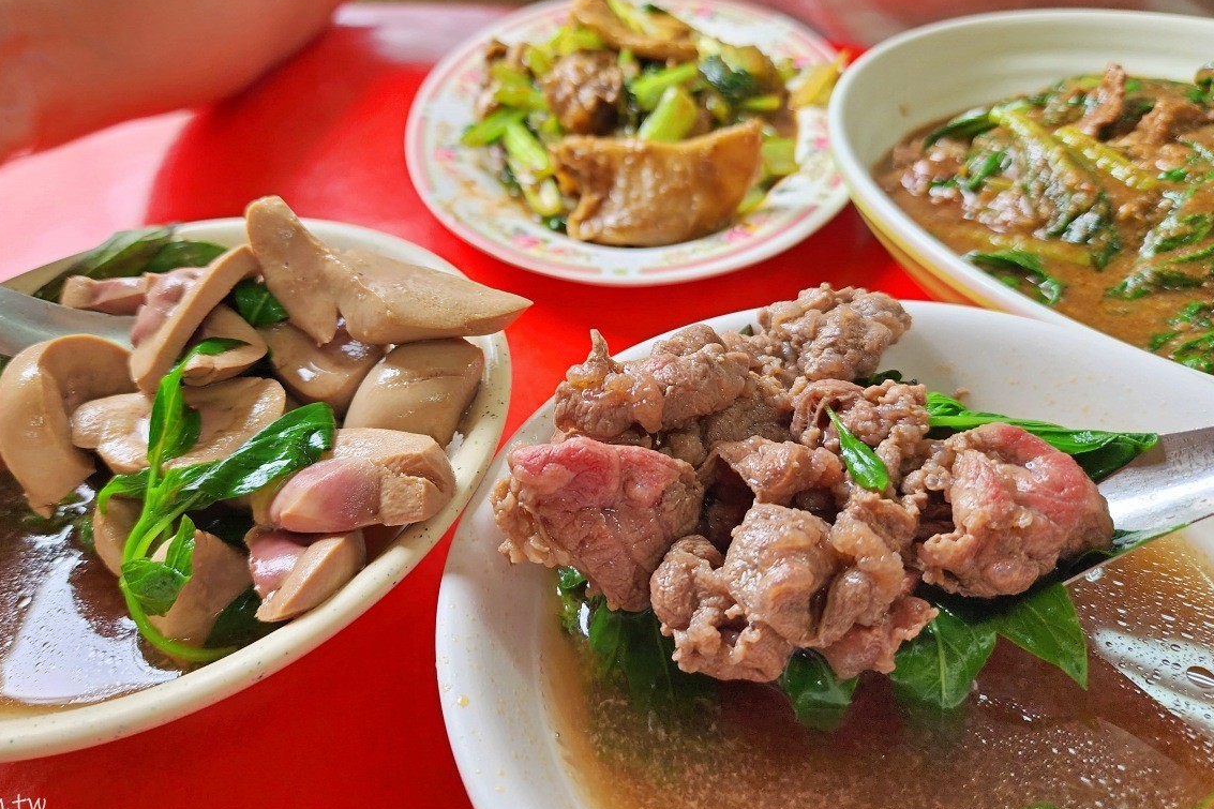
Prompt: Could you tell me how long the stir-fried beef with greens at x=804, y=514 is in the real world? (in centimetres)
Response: around 12.6cm

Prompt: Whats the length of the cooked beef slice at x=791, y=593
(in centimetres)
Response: Probably 4.9cm.

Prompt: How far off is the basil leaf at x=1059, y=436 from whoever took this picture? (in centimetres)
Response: About 25.1cm.

